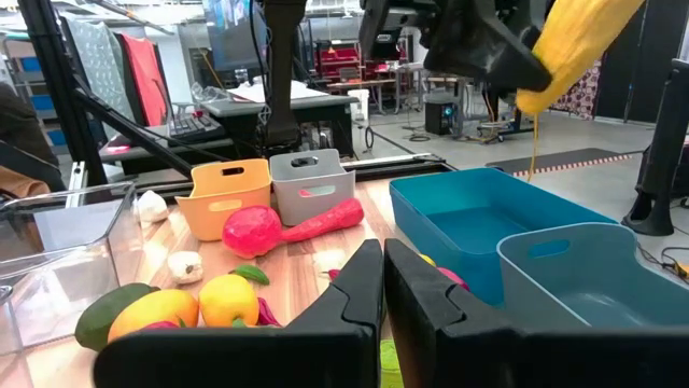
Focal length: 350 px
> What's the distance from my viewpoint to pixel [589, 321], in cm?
33.0
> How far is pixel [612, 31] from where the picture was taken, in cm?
19.3
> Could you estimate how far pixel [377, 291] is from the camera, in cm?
7.2
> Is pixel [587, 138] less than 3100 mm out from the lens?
No
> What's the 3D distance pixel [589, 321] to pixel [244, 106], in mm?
1016
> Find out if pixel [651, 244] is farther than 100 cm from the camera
Yes
